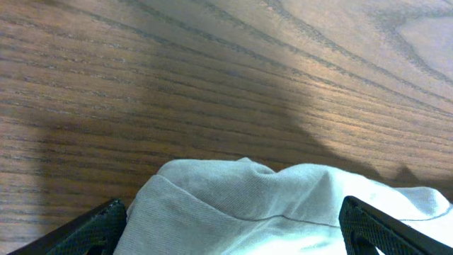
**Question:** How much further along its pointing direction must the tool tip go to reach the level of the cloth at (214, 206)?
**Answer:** 0.3 in

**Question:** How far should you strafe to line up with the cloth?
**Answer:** 0.2 in to the left

